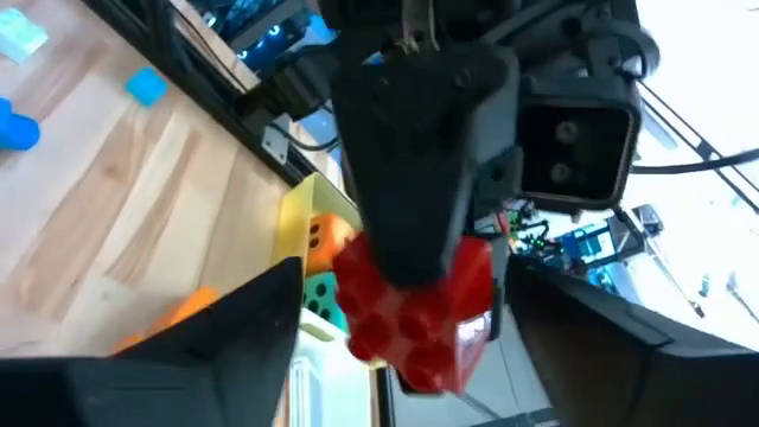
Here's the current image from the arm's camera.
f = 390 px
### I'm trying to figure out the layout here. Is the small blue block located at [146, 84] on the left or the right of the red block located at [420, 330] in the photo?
left

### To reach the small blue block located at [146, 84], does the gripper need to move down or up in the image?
up

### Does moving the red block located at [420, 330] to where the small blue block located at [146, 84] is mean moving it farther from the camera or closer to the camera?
farther

